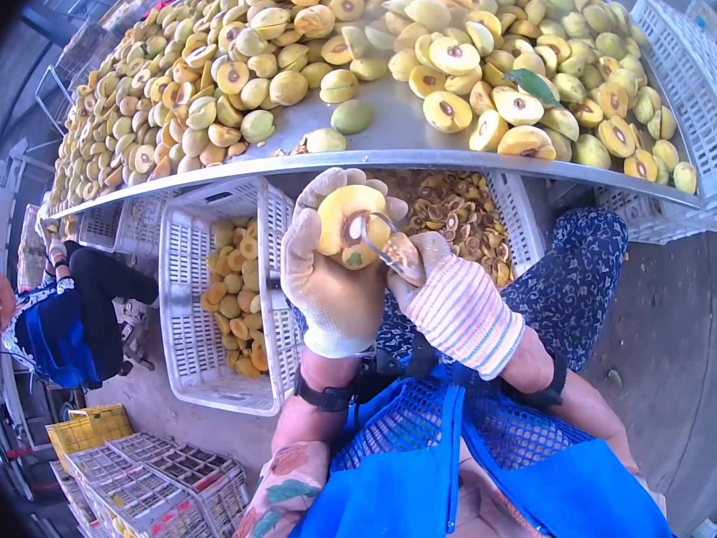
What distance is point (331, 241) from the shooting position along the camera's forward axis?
211mm

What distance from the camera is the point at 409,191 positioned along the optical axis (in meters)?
0.71

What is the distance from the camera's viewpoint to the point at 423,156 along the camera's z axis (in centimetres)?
32.8

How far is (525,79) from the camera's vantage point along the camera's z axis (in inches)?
11.19

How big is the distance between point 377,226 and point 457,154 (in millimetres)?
178

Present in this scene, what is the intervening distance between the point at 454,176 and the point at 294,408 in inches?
25.14

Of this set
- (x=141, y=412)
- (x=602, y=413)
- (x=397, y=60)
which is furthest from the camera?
(x=141, y=412)

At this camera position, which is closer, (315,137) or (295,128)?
(315,137)

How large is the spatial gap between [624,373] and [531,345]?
837 mm

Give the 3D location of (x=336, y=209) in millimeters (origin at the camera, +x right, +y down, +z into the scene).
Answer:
(-16, -43, 205)

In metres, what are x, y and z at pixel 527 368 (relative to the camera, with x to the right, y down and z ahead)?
(0.132, 0.080, 0.188)

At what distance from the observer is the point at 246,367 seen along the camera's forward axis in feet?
2.51

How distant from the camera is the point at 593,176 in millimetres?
267

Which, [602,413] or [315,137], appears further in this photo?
[315,137]

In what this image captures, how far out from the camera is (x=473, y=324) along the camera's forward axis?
7.33 inches

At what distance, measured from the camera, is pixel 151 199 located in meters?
0.89

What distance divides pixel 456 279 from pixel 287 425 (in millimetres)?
235

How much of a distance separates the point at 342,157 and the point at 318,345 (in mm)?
243

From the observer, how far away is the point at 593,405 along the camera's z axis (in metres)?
0.19

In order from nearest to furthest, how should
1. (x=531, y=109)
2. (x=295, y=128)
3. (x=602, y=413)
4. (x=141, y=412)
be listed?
(x=602, y=413) < (x=531, y=109) < (x=295, y=128) < (x=141, y=412)

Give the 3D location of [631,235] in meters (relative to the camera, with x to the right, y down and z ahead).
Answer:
(0.800, -0.094, 0.550)

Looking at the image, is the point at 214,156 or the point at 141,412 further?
the point at 141,412

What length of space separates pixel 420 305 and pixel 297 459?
0.20 m
